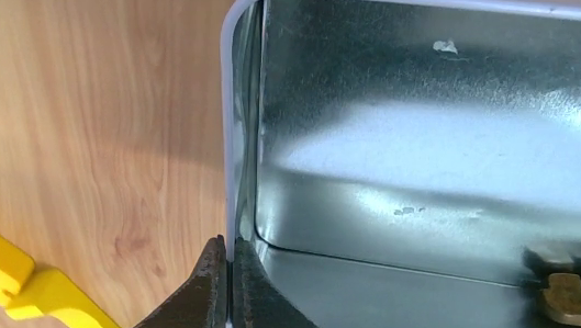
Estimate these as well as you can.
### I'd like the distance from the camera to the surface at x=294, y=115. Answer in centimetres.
It's 15.0 centimetres away.

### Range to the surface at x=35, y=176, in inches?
It's 7.6 inches away.

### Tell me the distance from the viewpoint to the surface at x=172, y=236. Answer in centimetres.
20.4 centimetres from the camera.

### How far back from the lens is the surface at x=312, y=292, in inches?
The depth is 6.8 inches.

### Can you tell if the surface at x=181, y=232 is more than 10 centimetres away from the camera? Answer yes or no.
yes

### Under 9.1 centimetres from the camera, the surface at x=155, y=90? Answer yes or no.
no

